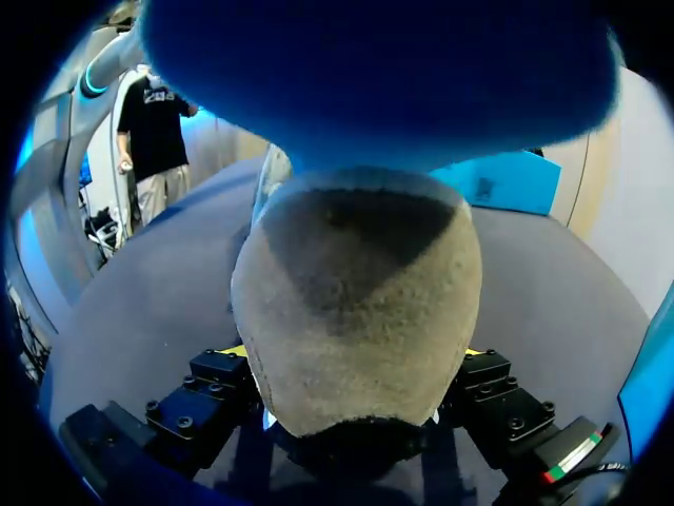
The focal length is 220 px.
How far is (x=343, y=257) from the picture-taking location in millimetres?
55

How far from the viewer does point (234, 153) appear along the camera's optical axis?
164.0 centimetres

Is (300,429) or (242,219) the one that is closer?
(300,429)

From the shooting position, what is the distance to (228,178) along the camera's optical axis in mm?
530

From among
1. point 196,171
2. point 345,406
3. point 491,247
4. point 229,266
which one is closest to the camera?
point 345,406

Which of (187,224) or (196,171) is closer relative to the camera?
(187,224)

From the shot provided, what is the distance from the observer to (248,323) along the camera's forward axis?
6.1 centimetres

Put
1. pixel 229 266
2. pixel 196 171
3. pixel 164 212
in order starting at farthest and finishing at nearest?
pixel 196 171 → pixel 164 212 → pixel 229 266

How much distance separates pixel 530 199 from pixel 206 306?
1.983 ft

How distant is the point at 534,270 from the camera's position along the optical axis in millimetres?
213

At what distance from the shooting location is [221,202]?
363mm

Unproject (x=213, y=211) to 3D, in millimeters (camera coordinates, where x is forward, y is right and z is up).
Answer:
(333, -244, 85)

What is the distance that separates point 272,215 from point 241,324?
0.036m

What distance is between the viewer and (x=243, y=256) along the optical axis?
0.214ft

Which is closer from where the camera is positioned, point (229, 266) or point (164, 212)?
point (229, 266)

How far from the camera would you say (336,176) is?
0.059 meters

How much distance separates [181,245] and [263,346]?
0.920 feet

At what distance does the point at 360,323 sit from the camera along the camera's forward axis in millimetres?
53

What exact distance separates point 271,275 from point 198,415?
0.161 ft

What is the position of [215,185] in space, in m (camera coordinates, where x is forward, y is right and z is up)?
(0.484, -0.359, 0.196)

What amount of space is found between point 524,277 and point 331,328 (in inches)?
10.08

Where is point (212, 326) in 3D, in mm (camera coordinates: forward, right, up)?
(144, -109, -53)

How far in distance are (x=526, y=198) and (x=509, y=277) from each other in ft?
1.045
